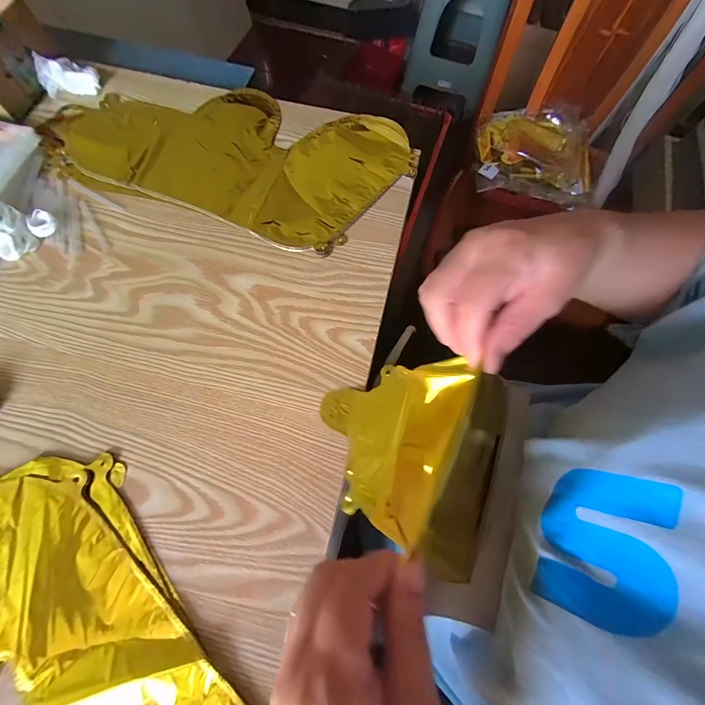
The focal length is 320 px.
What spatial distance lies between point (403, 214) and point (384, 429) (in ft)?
0.835

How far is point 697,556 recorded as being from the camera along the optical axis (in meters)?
0.138

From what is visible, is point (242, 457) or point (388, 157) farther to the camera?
point (388, 157)

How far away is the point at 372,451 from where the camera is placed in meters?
0.277

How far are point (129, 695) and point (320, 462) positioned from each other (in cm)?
20.4

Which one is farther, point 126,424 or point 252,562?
point 126,424

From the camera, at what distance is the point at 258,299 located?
0.342m

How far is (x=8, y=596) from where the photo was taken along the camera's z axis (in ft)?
0.803

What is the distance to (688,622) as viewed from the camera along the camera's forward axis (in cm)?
13.3

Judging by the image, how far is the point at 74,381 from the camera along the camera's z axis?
310 mm

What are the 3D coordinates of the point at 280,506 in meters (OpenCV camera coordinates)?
(-0.062, 0.134, 0.278)

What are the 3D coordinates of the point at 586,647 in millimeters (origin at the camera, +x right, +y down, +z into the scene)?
(108, 136, 147)

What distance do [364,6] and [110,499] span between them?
2113 mm

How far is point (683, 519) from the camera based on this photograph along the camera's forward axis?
5.73 inches

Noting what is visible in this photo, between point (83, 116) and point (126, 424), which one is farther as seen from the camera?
point (83, 116)

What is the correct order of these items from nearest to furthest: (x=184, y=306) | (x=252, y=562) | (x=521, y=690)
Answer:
(x=521, y=690)
(x=252, y=562)
(x=184, y=306)

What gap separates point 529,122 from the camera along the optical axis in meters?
0.754

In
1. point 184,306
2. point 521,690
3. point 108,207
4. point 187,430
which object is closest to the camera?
point 521,690

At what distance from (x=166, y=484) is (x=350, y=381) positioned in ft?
0.611

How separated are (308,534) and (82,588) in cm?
17.4

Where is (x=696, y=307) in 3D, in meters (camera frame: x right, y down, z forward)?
(0.239, -0.031, 0.223)

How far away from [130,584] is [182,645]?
61mm

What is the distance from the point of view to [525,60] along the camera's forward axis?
1100 mm
